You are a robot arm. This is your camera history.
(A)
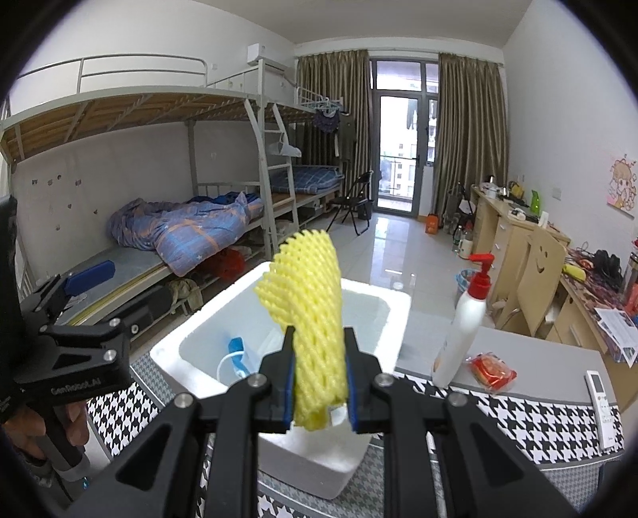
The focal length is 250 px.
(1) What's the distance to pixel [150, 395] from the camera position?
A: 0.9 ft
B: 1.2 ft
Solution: A
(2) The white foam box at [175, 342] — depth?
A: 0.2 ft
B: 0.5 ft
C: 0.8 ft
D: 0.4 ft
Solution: B
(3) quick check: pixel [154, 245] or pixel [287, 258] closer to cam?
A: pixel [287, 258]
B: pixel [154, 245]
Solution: A
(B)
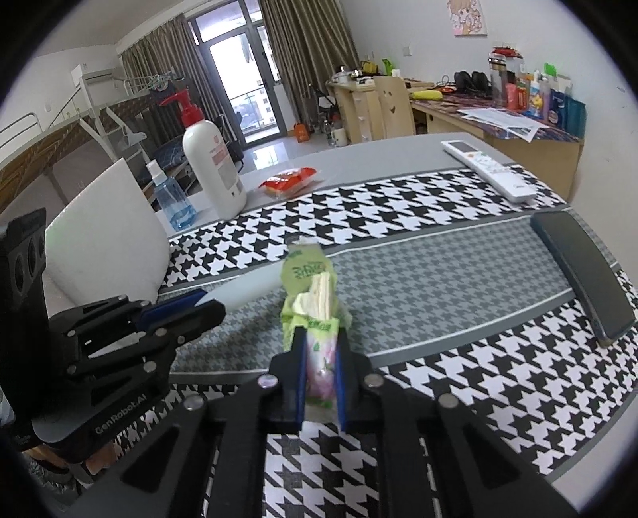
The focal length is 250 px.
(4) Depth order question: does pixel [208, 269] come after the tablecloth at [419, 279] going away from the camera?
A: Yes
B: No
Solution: A
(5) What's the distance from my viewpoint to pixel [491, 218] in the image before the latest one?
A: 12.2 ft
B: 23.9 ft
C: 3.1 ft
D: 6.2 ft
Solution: D
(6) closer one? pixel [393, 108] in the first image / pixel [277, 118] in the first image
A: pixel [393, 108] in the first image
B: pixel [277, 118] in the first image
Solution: B
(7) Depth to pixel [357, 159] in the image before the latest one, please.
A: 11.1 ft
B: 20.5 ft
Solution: A
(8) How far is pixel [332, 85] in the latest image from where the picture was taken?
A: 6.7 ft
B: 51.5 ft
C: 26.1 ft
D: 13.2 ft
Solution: A
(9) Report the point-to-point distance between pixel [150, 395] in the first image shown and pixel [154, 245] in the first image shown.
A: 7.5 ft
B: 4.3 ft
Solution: B
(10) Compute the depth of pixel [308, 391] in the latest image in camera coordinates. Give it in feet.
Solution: 0.3 ft
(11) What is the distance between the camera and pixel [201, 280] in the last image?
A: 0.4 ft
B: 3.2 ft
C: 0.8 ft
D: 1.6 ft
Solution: C
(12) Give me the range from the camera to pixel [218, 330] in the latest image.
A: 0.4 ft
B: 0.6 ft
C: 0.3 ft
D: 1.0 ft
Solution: B
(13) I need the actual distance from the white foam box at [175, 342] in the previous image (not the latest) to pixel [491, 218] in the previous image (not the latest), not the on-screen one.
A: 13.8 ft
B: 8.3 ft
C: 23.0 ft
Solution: B
